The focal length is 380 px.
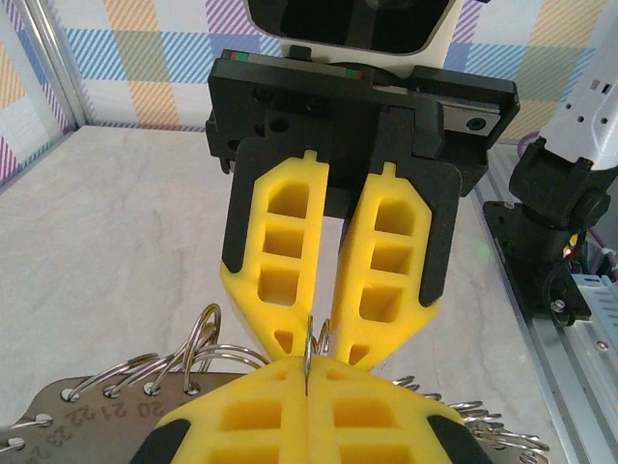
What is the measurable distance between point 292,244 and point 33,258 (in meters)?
0.492

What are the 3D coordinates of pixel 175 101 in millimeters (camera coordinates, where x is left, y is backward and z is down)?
(251, -738, -258)

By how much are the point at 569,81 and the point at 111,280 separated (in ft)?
2.512

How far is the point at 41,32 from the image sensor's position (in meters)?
0.651

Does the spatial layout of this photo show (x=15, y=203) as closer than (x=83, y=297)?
No

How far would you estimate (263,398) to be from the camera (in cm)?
7.0

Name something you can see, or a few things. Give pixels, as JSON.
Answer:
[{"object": "grey plate", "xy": [87, 420]}]

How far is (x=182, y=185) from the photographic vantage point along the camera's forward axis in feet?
1.930

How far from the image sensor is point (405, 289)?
0.100 meters

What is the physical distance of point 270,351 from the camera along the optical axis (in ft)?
0.324

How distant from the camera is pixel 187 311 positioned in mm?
410

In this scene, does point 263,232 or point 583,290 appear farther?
point 583,290

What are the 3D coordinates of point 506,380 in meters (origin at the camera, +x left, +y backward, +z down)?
(-0.191, -0.354, 0.139)

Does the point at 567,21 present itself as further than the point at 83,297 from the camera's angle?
Yes

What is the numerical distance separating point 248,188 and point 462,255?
434 mm

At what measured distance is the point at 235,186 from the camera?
0.342 feet

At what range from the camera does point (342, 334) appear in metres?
0.099

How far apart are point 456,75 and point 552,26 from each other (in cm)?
63.7
